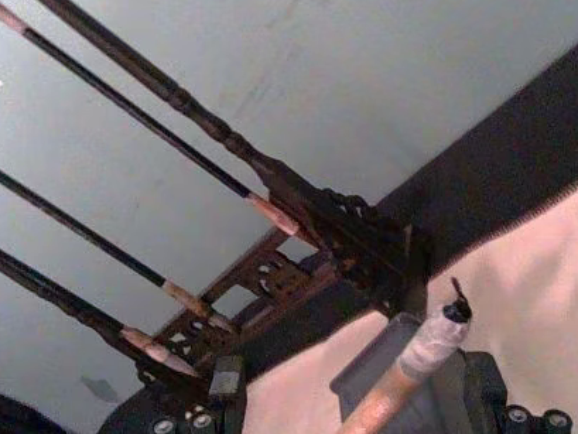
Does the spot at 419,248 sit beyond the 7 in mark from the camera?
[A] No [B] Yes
B

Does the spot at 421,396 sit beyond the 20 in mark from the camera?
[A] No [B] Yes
A

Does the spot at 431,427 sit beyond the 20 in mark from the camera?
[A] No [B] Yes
A

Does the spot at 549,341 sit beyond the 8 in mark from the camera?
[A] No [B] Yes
B

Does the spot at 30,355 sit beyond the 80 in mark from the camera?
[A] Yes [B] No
B

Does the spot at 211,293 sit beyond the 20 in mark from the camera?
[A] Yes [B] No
B

